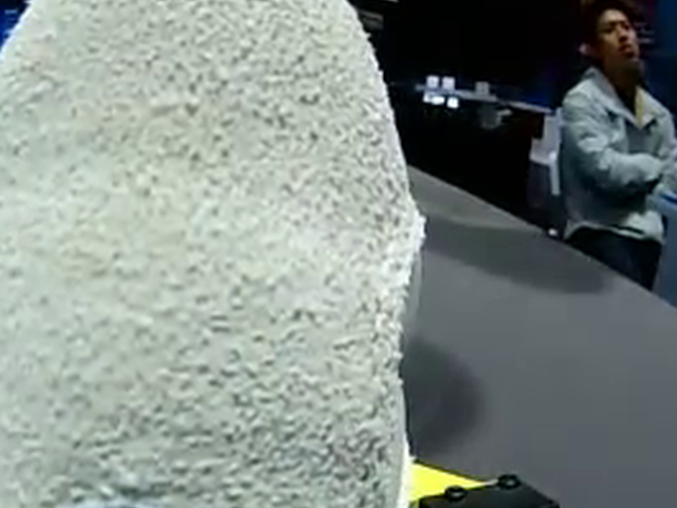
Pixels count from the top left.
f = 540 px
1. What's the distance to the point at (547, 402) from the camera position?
It's about 8.6 in away.
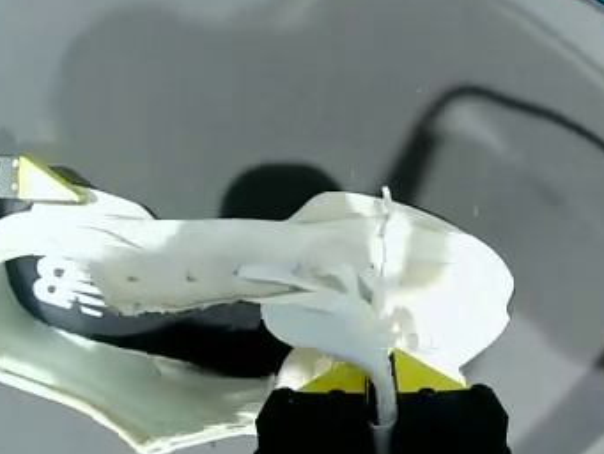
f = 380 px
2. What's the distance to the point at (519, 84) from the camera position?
It's about 8.2 in away.
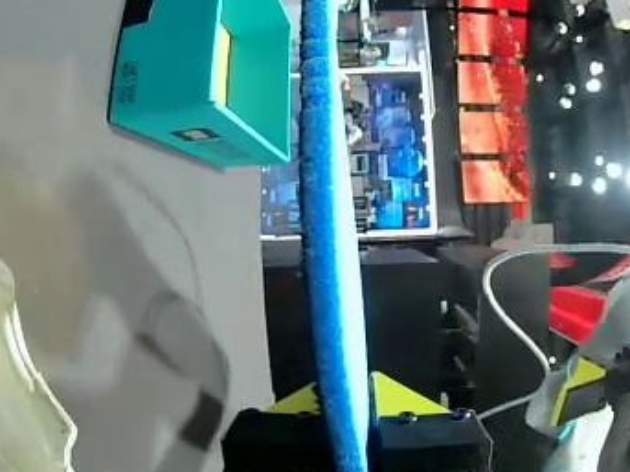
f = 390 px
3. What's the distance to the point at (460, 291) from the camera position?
It's about 101.6 in away.
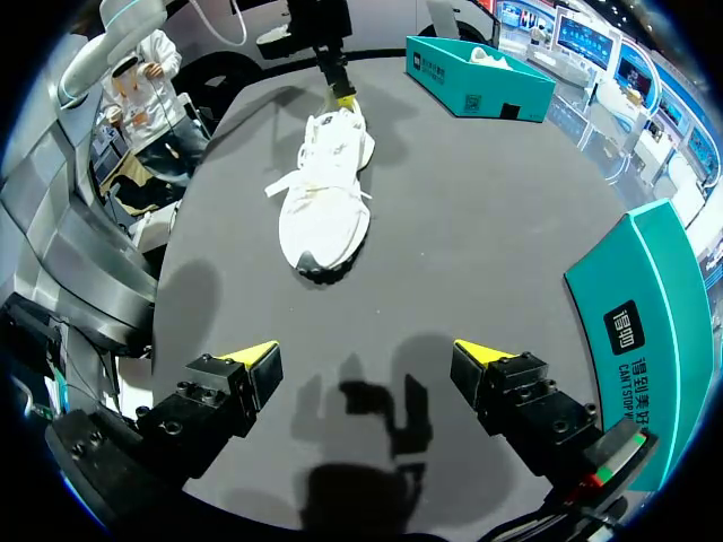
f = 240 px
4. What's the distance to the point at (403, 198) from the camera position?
It's about 12.9 in away.
